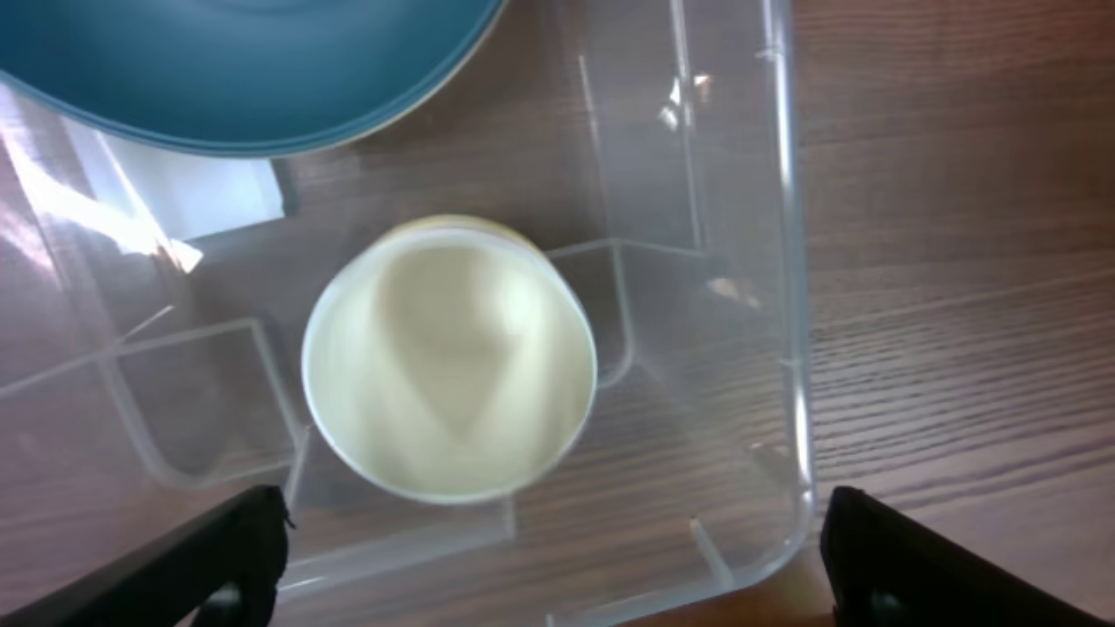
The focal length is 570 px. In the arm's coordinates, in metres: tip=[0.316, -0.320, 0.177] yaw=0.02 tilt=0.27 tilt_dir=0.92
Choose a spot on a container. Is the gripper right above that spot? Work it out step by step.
Container: at (601, 138)
Spot straight below the gripper: (517, 382)
Gap right in the image ≈ 0.051 m
Gap up in the image ≈ 0.071 m
Image right, in the arm's axes = (cos(yaw), sin(yaw)) = (cos(0.02), sin(0.02)) = (1.000, 0.020)
Image up, in the arm's axes = (-sin(yaw), cos(yaw)) = (-0.020, 1.000)
Move = gap right × image right + gap up × image up = 0.051 × (1.000, 0.020) + 0.071 × (-0.020, 1.000) = (0.050, 0.072) m
Target = tip + move = (0.316, -0.320) + (0.050, 0.072) = (0.366, -0.248) m
Distance to move = √(0.050² + 0.072²) = 0.088 m
Lined up (within 0.02 m)? 0.088 ≥ 0.02, so no
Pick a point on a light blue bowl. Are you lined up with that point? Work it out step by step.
Light blue bowl: at (211, 77)
Spot straight below the gripper: (517, 382)
Gap right in the image ≈ -0.101 m
Gap up in the image ≈ 0.088 m
Image right, in the arm's axes = (cos(yaw), sin(yaw)) = (cos(0.02), sin(0.02)) = (1.000, 0.020)
Image up, in the arm's axes = (-sin(yaw), cos(yaw)) = (-0.020, 1.000)
Move = gap right × image right + gap up × image up = -0.101 × (1.000, 0.020) + 0.088 × (-0.020, 1.000) = (-0.103, 0.086) m
Target = tip + move = (0.316, -0.320) + (-0.103, 0.086) = (0.213, -0.234) m
Distance to move = √((-0.103)² + 0.086²) = 0.134 m
Lined up (within 0.02 m)? 0.134 ≥ 0.02, so no
